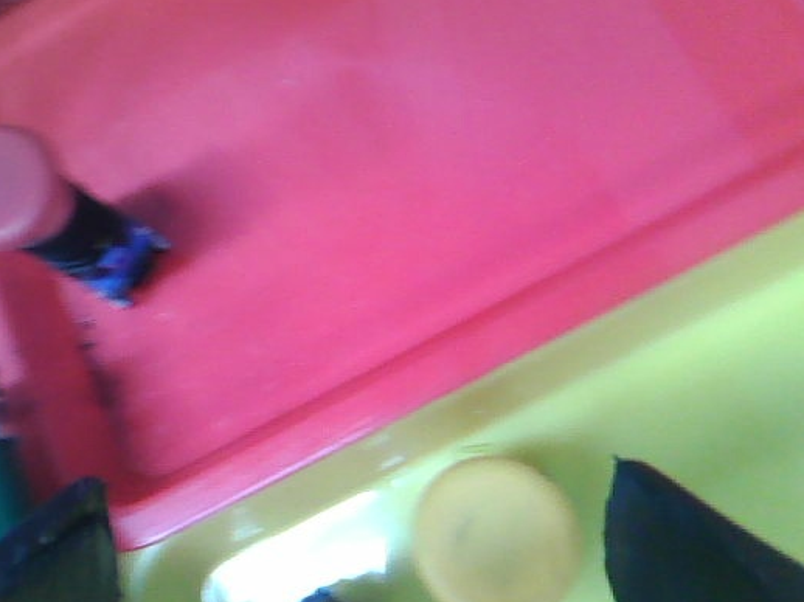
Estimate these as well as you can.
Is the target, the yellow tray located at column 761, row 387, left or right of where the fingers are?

right

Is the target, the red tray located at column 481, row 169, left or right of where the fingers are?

right

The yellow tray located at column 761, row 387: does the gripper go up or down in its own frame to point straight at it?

down

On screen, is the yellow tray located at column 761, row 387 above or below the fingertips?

above

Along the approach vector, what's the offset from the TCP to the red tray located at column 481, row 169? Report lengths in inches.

7.0

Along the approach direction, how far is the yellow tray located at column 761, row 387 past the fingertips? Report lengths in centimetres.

11.6

